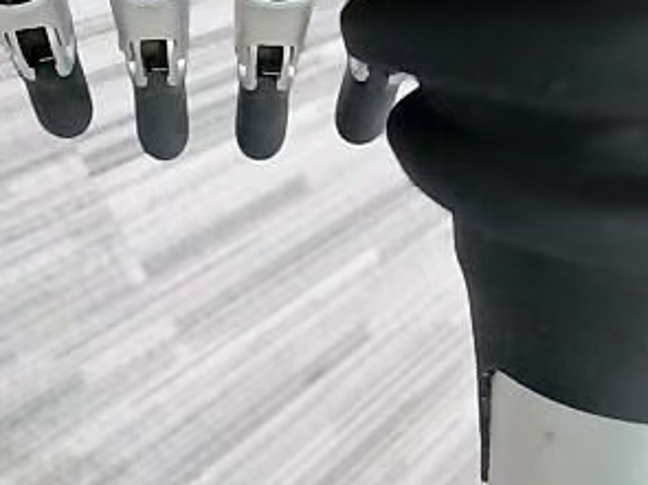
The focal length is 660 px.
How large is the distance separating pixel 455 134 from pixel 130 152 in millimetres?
624

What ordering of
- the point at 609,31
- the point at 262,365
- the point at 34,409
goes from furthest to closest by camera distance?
the point at 262,365
the point at 34,409
the point at 609,31

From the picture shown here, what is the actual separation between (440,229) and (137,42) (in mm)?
781

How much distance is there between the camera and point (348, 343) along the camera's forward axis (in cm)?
76.6

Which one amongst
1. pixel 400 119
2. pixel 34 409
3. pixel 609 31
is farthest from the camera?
pixel 34 409

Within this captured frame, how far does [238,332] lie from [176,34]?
21.28 inches

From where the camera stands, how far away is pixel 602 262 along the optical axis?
0.066 m

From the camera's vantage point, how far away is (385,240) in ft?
2.775

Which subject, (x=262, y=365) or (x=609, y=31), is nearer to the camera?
(x=609, y=31)

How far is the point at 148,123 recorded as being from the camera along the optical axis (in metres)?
0.189

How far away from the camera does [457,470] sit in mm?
819

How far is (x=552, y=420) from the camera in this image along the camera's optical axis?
3.11 inches

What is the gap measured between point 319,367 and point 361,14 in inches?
26.81

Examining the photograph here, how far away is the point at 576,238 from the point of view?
6.5cm

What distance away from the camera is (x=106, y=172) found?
63.1 cm

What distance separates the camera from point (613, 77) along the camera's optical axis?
2.17 inches

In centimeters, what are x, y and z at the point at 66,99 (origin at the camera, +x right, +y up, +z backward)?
(-6.4, 3.6, -16.3)

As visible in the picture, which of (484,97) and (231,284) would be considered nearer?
(484,97)

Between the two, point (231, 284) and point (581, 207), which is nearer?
point (581, 207)

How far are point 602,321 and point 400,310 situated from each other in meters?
0.767

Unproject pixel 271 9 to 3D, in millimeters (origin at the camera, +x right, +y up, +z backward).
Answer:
(-12, 50, -150)

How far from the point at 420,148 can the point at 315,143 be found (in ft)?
2.460

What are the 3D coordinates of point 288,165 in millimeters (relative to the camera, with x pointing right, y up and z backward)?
(-42, 87, -781)
